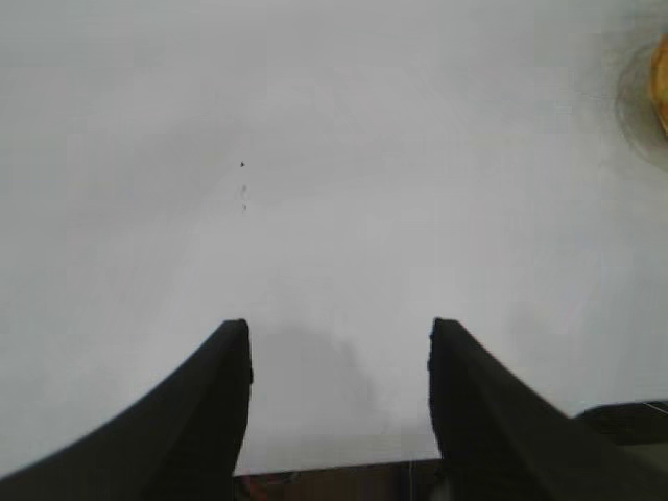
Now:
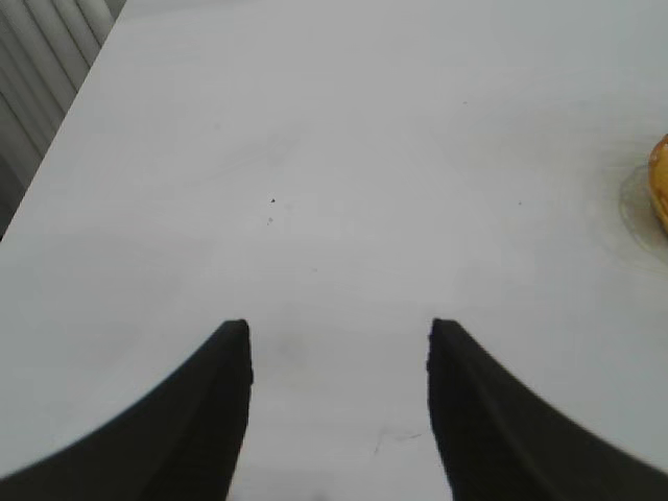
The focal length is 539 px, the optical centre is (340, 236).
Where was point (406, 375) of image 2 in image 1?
[395, 340]
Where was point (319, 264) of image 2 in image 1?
[288, 229]
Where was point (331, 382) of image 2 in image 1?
[320, 360]
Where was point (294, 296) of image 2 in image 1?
[267, 272]
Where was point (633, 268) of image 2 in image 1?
[628, 182]
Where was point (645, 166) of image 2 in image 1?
[646, 46]
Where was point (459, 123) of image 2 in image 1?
[424, 11]
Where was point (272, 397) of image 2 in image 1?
[265, 385]
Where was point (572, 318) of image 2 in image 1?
[563, 252]
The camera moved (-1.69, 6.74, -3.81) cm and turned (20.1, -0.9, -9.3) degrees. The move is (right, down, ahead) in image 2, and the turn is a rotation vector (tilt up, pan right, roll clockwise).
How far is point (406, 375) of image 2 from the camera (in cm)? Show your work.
Same point in image 1: (395, 340)
Lens distortion: small
Corrected for the turn = (395, 340) rotated by (-20.1, 0.9, 9.3) degrees = (375, 570)
Parallax in y = 570 − 375 = 195 px
Pixels from centre = 570 − 236 = 334 px
Depth = (focal length × move down − pixels from centre × move ahead) / parallax = (539 × 6.74 − 334 × (-3.81)) / 195 = (3632.86 − (-1272.54)) / 195 = 4905.4 / 195 = 25.2 cm
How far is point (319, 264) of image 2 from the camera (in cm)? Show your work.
Same point in image 1: (288, 229)
Lens distortion: small
Corrected for the turn = (288, 229) rotated by (-20.1, 0.9, 9.3) degrees = (280, 416)
Parallax in y = 416 − 264 = 152 px
Pixels from centre = 416 − 236 = 180 px
Depth = (focal length × move down − pixels from centre × move ahead) / parallax = (539 × 6.74 − 180 × (-3.81)) / 152 = (3632.86 − (-685.8)) / 152 = 4318.66 / 152 = 28.4 cm
